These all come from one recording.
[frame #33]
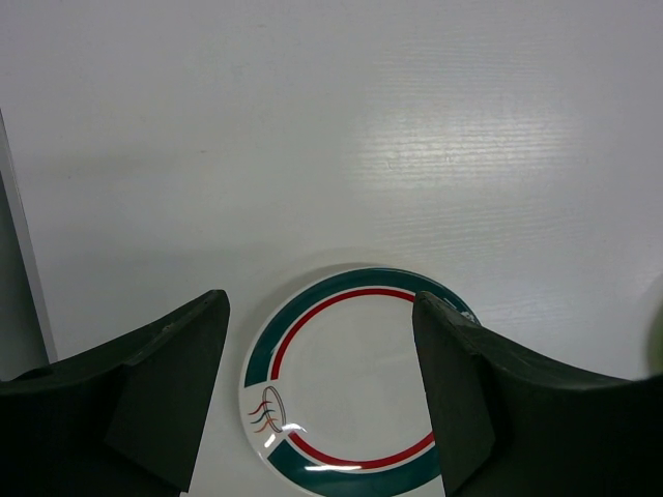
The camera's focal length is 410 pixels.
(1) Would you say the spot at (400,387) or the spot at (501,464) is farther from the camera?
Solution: the spot at (400,387)
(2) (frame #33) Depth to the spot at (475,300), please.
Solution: about 325 mm
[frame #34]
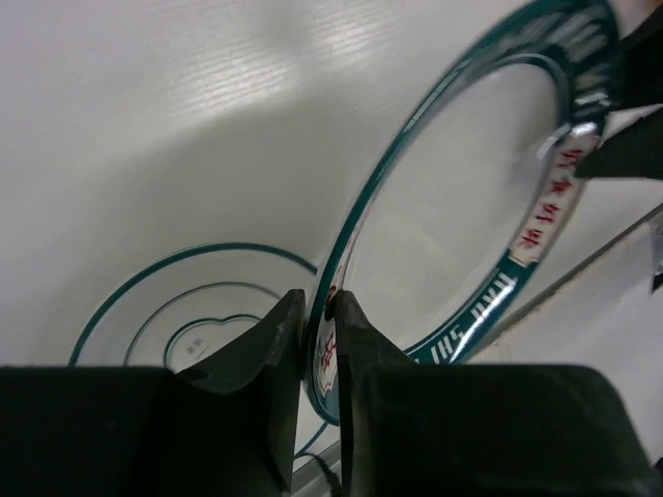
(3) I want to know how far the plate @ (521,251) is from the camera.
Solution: about 239 mm
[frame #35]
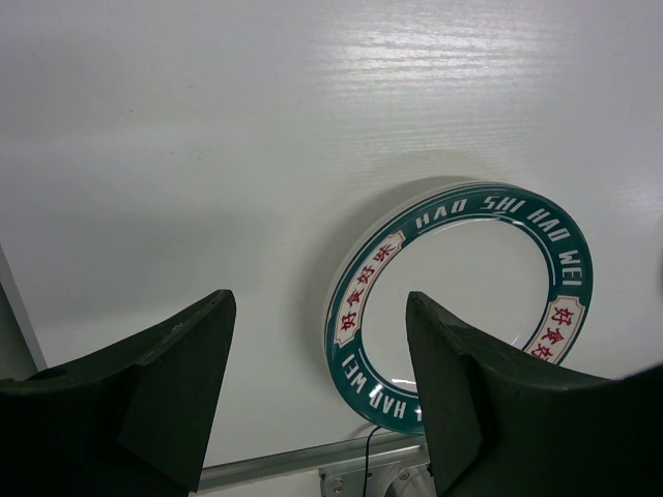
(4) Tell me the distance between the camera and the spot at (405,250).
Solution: about 268 mm
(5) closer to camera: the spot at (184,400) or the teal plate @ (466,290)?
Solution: the spot at (184,400)
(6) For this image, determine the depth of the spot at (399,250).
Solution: about 251 mm
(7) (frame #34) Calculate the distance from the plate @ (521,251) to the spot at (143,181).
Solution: about 232 mm
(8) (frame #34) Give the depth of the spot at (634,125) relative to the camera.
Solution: about 156 mm
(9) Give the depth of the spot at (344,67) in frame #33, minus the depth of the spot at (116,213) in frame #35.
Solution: 63 mm
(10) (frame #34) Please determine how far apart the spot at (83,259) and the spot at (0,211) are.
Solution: about 47 mm
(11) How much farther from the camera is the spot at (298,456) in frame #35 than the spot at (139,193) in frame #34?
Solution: 85 mm
